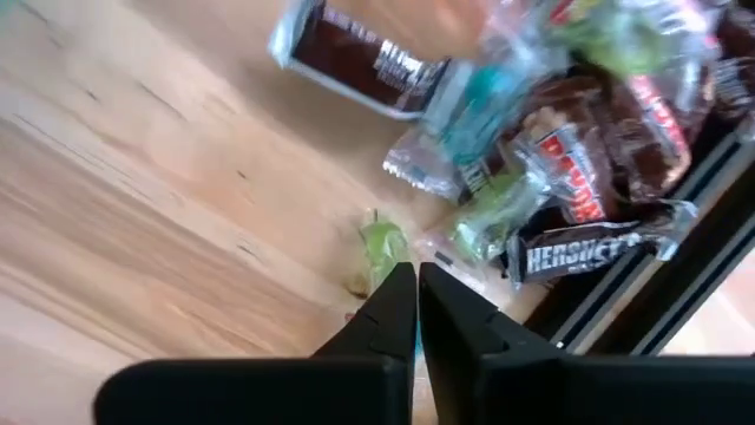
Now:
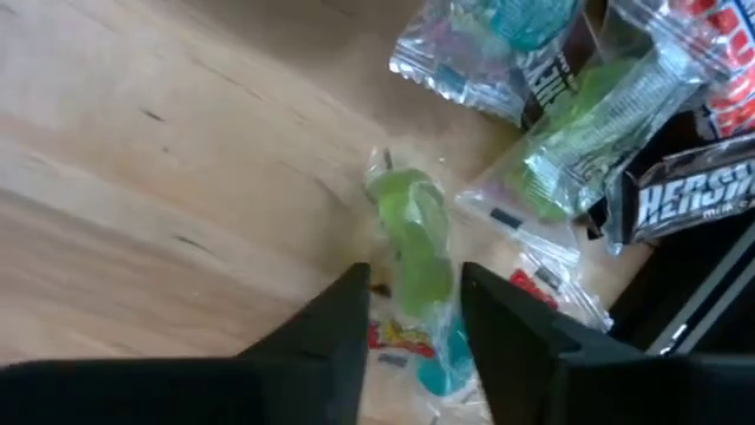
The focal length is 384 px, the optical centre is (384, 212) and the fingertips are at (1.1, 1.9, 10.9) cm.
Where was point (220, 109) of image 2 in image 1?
[281, 176]
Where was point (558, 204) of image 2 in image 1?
[474, 253]
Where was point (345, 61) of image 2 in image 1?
[358, 157]
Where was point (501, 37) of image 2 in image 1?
[449, 154]
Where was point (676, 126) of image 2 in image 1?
[550, 214]
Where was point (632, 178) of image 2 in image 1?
[523, 242]
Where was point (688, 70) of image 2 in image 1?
[544, 187]
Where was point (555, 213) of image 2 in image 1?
[473, 258]
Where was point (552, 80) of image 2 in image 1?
[479, 178]
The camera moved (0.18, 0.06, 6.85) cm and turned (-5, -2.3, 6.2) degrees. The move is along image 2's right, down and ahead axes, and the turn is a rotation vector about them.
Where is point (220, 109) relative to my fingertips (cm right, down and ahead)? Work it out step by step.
Match in image 1: (281, 176)
Lens distortion: small
Corrected for the turn = (281, 176) rotated by (5, 2.3, -6.2) degrees = (291, 153)
Disparity in x = 291 - 220 = 71 px
Pixels from centre = 291 - 384 = -93 px
Depth = (focal length * move right - pixels from centre * move ahead) / disparity = (384 * 0.18 - (-93) * 6.85) / 71 = (69.12 - (-637.05)) / 71 = 706.17 / 71 = 9.9 cm
Right of the camera = (x - centre x) * depth / focal length = (220 - 384) * 9.9 / 384 = -4.2 cm
Down from the camera = (y - centre y) * depth / focal length = (109 - 212) * 9.9 / 384 = -2.7 cm
Offset = (right, down, depth) - fingertips = (-4.2, -2.7, 9.9) - (1.1, 1.9, 10.9) = (-5.3, -4.6, -1.0) cm
Between the fingers? no
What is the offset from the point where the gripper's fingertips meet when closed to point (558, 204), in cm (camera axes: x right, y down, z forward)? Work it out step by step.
Match in image 1: (474, 253)
Lens distortion: small
Corrected for the turn = (474, 253) rotated by (5, 2.3, -6.2) degrees = (492, 209)
Disparity in x = 492 - 558 = -66 px
Pixels from centre = 492 - 384 = 108 px
Depth = (focal length * move right - pixels from centre * move ahead) / disparity = (384 * 0.18 - 108 * 6.85) / (-66) = (69.12 - 739.8) / (-66) = -670.68 / (-66) = 10.2 cm
Right of the camera = (x - centre x) * depth / focal length = (558 - 384) * 10.2 / 384 = 4.6 cm
Down from the camera = (y - centre y) * depth / focal length = (204 - 212) * 10.2 / 384 = -0.2 cm
Offset = (right, down, depth) - fingertips = (4.6, -0.2, 10.2) - (1.1, 1.9, 10.9) = (3.5, -2.1, -0.7) cm
Between the fingers? no
